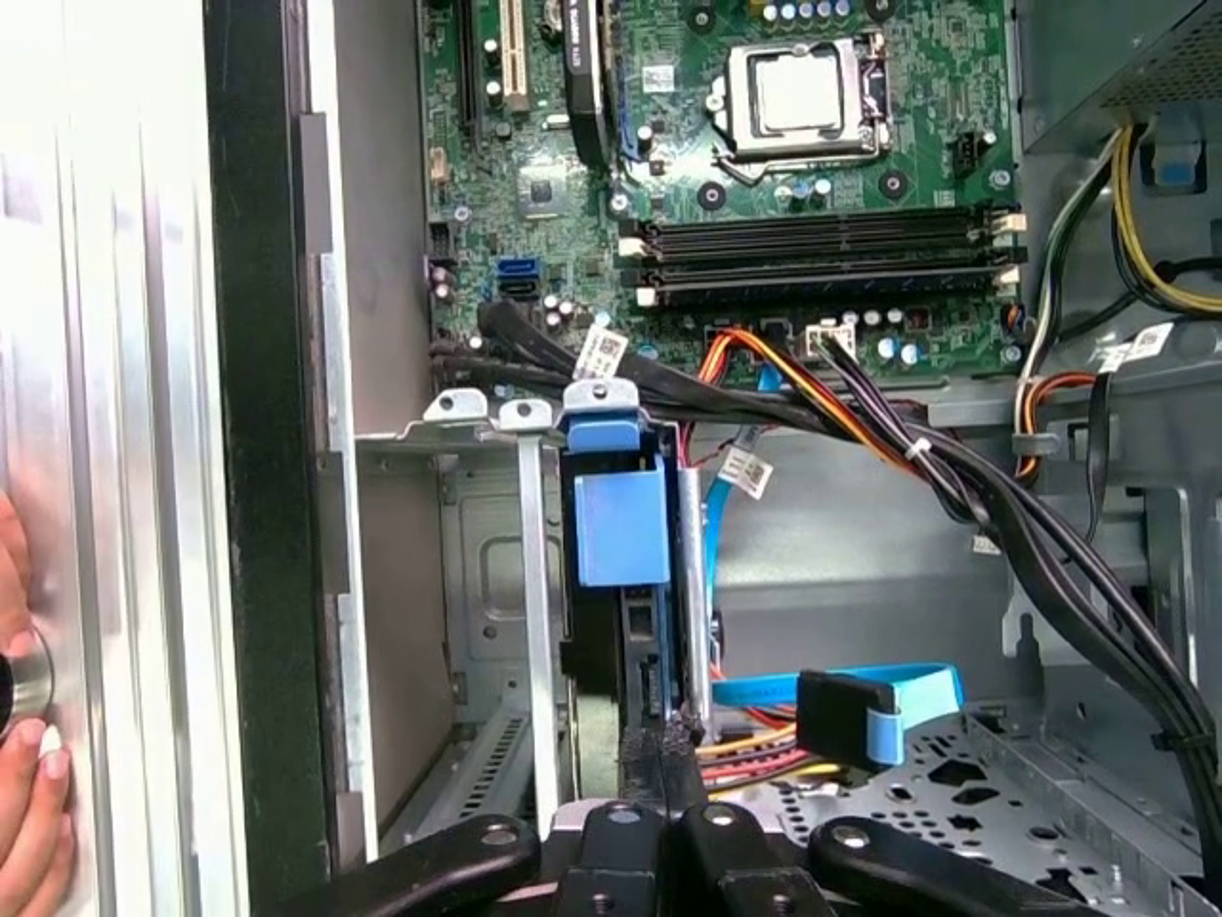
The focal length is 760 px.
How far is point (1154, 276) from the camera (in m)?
0.276
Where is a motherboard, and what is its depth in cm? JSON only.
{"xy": [669, 172], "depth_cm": 31.7}
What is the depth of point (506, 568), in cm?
33.4
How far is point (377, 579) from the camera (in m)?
0.244
